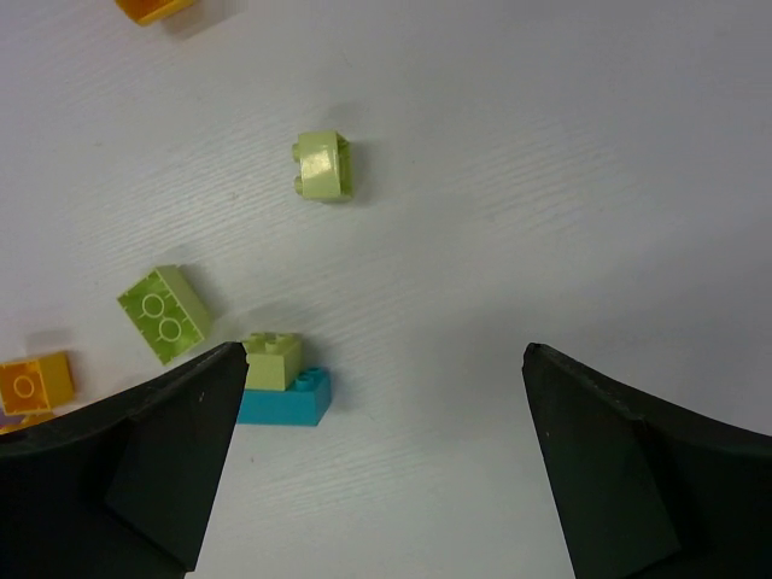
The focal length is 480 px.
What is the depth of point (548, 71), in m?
0.235
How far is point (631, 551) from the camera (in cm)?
8.3
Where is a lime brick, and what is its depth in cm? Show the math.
Location: (322, 164)
Edge pixels: (321, 130), (324, 201)
Size in pixels = √((324 - 321)² + (201 - 130)²) = 71 px
Physical size ≈ 3.3 cm
Distance = focal length · physical size / size in pixels = 480 · 3.3 / 71 = 22.3 cm
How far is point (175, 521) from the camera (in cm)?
10.3
